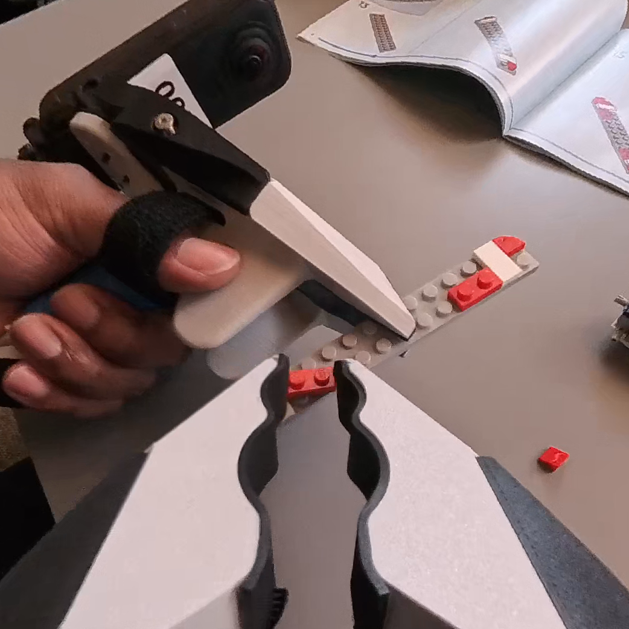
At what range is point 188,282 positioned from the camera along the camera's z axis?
160 millimetres

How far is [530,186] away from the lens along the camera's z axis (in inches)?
11.47

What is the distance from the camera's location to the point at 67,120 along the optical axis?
21.7 centimetres

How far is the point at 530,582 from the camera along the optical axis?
0.214ft

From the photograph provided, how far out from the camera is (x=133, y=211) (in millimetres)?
160

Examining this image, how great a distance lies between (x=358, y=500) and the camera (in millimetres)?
194

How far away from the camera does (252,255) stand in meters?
0.170

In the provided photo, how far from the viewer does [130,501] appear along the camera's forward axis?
0.079m

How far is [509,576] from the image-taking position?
2.60 inches
